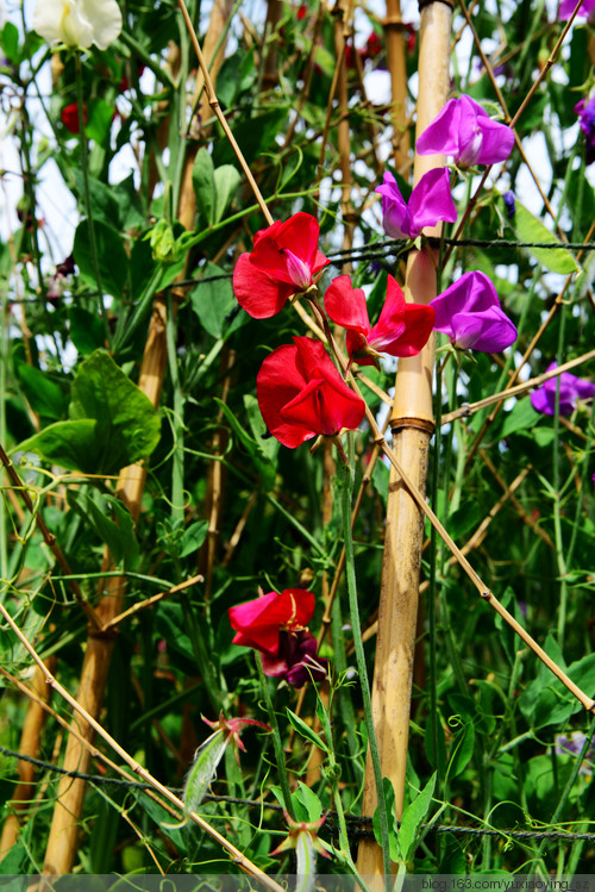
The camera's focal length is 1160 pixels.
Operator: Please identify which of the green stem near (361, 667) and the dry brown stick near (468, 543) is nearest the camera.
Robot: I'd say the green stem.
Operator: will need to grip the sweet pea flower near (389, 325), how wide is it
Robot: It's about 4.0 centimeters across.
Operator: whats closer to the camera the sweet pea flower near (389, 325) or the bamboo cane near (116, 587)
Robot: It's the sweet pea flower.
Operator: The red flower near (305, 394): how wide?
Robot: My estimate is 3.7 centimeters.
